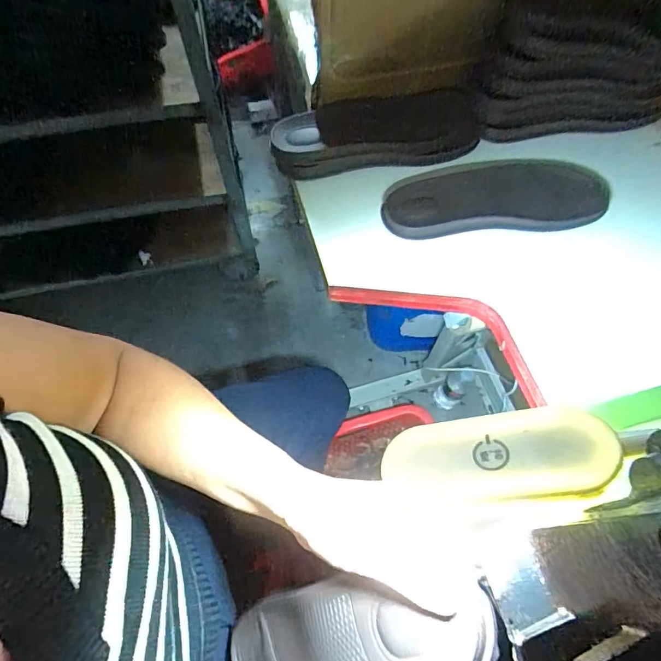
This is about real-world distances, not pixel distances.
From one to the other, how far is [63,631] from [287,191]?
1426mm

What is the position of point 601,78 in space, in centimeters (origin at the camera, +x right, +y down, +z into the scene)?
(33.6, -31.2, 53.7)

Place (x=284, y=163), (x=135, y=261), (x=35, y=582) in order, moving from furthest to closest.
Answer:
(x=135, y=261) → (x=284, y=163) → (x=35, y=582)

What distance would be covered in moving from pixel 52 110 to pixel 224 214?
38.5 centimetres

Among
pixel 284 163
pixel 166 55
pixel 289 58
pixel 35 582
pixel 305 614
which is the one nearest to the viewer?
pixel 35 582

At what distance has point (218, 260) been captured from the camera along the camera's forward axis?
119.5cm

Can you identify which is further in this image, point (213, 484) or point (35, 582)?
point (213, 484)

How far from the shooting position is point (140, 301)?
1230 mm

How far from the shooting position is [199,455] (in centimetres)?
33.3

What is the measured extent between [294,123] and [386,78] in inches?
5.44

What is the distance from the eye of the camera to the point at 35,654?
186 mm

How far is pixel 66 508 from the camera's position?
213mm

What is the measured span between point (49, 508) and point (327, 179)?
0.483m

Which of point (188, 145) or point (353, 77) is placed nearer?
point (353, 77)

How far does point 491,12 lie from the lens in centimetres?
54.1

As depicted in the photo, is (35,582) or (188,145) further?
(188,145)

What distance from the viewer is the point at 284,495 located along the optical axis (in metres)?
0.308

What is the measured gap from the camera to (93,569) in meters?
0.215

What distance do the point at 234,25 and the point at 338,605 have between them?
74.71 inches

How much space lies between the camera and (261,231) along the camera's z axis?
1.449m

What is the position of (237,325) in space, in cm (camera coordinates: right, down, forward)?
(-27.6, -1.4, 128.5)

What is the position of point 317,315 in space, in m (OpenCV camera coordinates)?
(-0.038, -0.045, 1.292)

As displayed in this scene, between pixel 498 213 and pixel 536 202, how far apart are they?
0.053 metres
